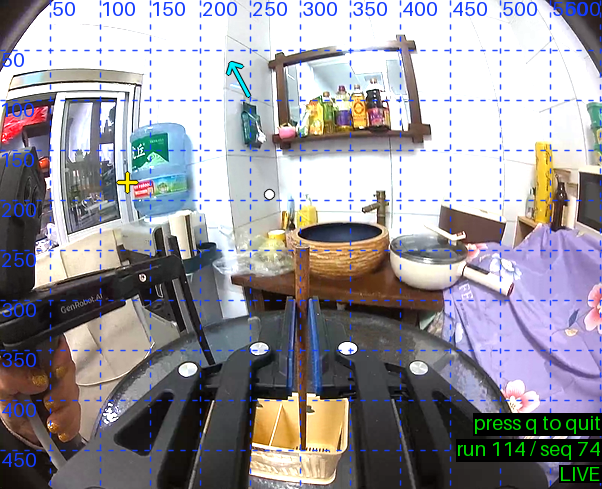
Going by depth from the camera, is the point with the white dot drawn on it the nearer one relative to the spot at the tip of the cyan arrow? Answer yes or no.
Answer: no
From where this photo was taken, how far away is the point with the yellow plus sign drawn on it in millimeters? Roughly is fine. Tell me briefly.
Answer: Maybe 889mm.
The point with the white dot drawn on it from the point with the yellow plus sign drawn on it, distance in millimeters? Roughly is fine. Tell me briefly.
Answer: I get 758mm.
